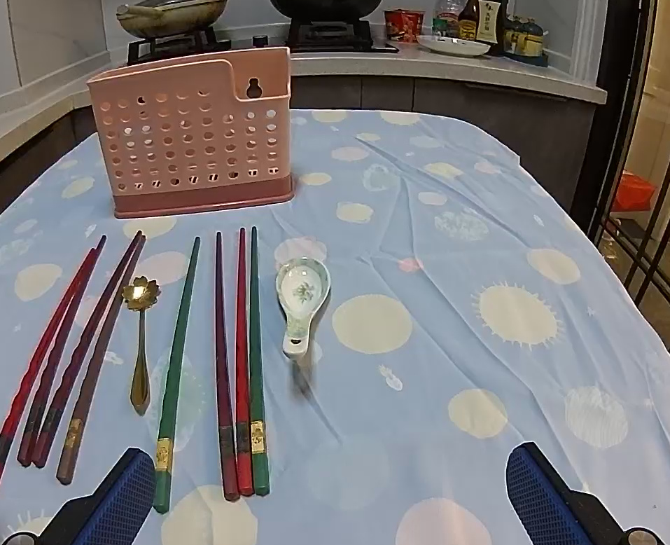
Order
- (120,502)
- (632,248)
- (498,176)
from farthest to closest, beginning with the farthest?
(632,248)
(498,176)
(120,502)

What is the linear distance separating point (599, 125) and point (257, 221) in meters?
1.072

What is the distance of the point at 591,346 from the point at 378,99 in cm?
81.9

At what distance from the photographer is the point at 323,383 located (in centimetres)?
24.1

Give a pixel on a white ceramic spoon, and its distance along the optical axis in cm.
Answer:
(303, 302), 29.4 cm

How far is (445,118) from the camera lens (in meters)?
0.671

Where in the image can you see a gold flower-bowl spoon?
(140, 345)

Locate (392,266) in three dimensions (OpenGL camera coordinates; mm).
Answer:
(44, 5, -335)

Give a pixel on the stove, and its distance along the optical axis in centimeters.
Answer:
(333, 42), 105.0 centimeters

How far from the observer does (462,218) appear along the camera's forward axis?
15.92 inches

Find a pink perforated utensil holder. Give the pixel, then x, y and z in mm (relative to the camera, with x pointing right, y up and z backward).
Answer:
(198, 138), at (-123, 125, -371)

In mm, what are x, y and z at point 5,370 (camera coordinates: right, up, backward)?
(-236, -61, -239)

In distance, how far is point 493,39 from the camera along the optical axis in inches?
43.79

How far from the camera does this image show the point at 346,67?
888mm

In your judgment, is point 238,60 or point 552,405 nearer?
point 552,405

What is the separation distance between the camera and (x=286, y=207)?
0.412 meters

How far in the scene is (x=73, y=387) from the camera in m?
0.231

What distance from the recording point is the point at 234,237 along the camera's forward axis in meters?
0.369

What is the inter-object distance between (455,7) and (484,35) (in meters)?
0.207

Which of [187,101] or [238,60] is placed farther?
[238,60]

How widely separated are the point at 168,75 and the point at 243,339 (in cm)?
24.1
